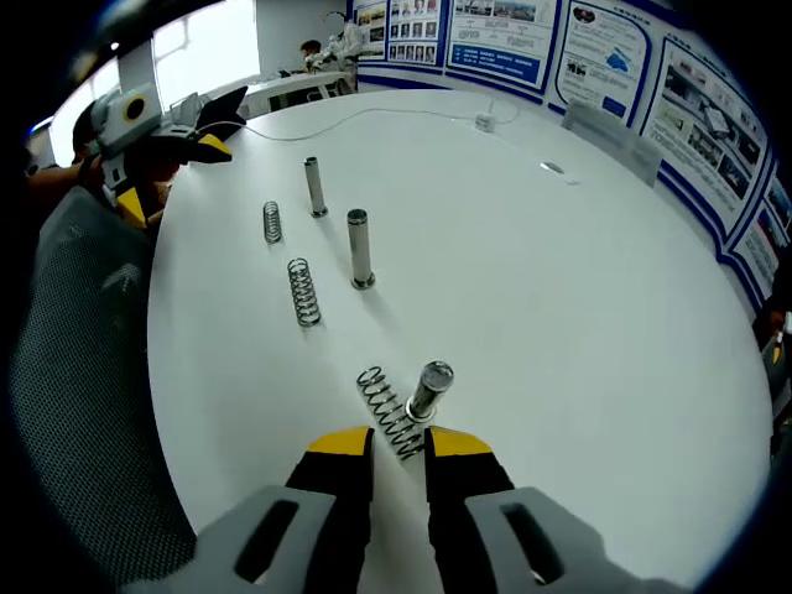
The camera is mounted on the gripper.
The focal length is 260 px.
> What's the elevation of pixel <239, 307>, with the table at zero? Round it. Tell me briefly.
It's 0 cm up.
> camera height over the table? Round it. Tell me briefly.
The camera is at 14 cm.
